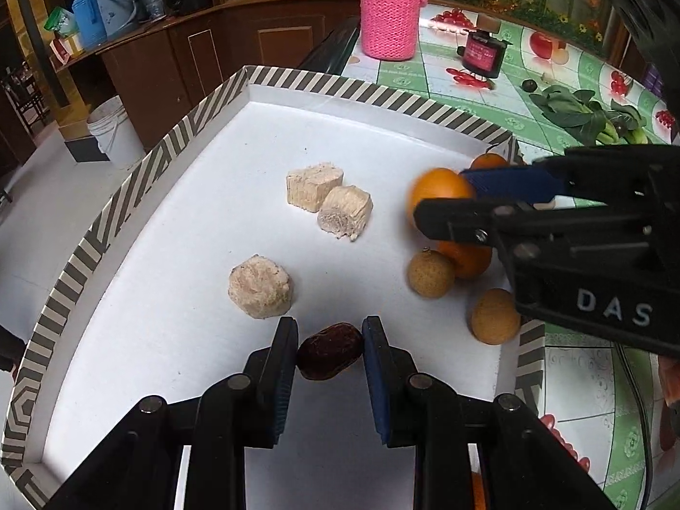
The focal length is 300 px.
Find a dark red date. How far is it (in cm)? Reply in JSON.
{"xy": [329, 350], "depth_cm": 11.0}
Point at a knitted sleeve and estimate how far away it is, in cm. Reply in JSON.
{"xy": [390, 11], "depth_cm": 26.7}
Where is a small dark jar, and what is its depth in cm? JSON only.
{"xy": [481, 58], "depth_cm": 30.0}
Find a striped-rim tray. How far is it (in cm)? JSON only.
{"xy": [116, 217], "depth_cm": 12.9}
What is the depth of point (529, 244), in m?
0.07
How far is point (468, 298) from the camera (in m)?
0.14
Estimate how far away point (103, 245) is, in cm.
12.3
